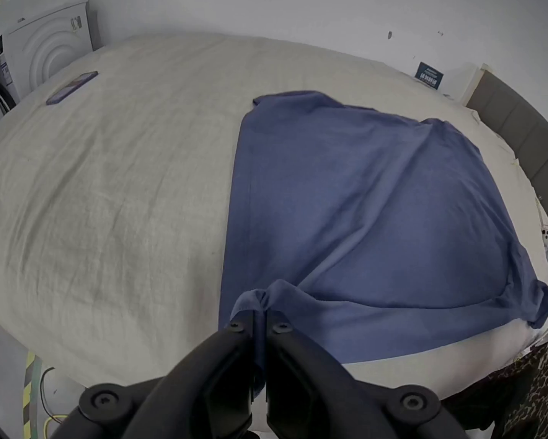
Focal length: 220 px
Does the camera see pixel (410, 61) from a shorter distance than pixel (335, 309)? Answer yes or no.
No
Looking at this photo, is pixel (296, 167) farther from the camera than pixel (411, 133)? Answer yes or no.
No
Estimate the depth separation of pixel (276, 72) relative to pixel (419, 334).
26.5 cm
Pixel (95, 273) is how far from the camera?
14.5 cm
